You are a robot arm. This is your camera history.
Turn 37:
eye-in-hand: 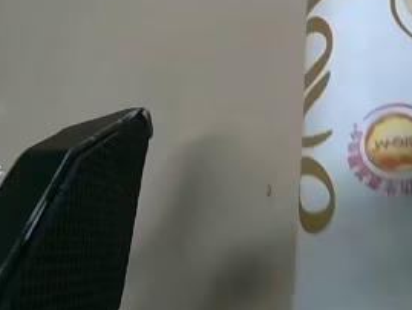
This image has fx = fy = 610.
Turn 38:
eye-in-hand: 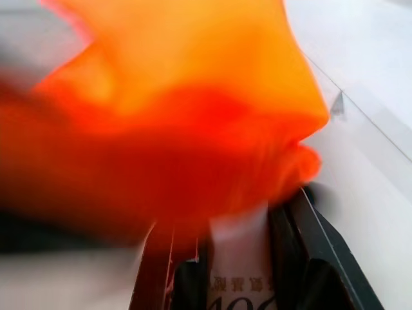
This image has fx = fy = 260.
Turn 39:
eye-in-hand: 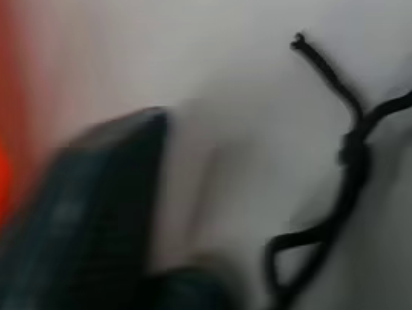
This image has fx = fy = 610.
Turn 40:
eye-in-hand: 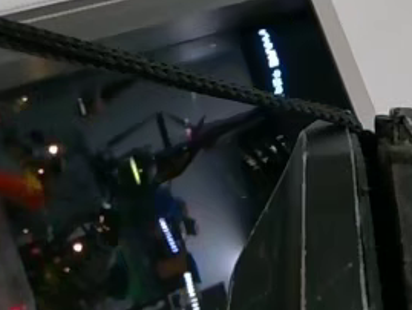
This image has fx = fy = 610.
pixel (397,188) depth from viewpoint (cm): 7
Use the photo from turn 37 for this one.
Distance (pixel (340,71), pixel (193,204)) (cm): 4
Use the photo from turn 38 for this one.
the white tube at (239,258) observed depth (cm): 7
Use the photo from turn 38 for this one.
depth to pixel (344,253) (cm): 6
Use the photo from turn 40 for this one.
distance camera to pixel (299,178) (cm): 8
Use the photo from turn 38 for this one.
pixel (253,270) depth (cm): 7
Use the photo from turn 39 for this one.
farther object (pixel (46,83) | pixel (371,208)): pixel (46,83)
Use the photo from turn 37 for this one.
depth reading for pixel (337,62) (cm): 10
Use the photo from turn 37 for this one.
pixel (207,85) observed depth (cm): 14
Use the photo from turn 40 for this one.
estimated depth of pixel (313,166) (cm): 8
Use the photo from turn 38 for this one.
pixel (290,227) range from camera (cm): 7
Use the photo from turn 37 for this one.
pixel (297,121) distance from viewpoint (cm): 13
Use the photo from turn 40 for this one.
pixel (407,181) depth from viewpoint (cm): 7
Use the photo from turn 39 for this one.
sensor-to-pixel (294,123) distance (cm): 10
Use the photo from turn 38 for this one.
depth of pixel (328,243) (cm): 6
